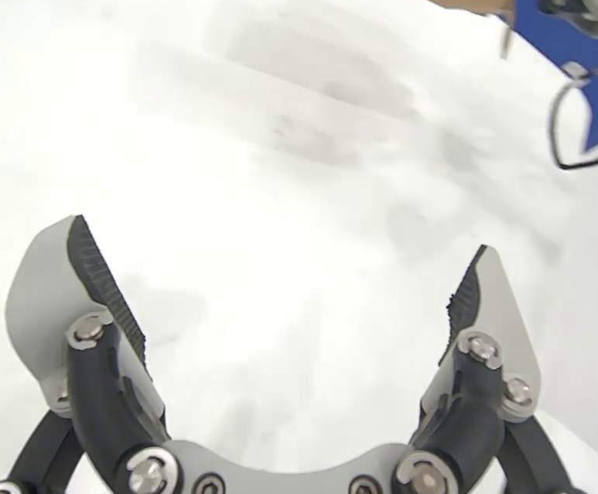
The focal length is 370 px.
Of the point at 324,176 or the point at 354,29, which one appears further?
the point at 354,29

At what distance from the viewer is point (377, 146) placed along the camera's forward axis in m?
0.33

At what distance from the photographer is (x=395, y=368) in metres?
0.26

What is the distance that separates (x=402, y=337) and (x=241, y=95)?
0.741 ft

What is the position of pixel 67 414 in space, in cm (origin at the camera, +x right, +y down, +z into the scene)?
(-5.4, 3.9, 8.3)

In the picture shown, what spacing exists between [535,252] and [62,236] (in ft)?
1.25

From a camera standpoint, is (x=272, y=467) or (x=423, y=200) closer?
(x=272, y=467)

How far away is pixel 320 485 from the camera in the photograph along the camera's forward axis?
6.0 centimetres

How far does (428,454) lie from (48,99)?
0.976 feet

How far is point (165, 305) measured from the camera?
0.729ft

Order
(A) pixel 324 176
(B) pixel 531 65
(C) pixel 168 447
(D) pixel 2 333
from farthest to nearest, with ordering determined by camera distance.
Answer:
(B) pixel 531 65, (A) pixel 324 176, (D) pixel 2 333, (C) pixel 168 447

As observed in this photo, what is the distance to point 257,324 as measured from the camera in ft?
0.78

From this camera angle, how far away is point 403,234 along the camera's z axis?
0.30 m

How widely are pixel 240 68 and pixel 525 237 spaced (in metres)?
0.30

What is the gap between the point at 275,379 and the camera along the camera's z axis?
22.9 cm

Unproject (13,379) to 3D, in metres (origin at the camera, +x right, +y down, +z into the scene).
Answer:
(-0.148, 0.069, 0.183)

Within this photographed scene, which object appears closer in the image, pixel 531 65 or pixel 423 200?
pixel 423 200

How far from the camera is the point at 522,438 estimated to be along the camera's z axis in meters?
0.08

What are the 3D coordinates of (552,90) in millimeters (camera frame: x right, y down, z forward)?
(333, -204, 476)

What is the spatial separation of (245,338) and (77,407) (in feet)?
0.53

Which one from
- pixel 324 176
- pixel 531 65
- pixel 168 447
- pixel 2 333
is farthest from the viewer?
pixel 531 65

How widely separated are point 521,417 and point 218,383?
170 mm

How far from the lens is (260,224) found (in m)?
0.26
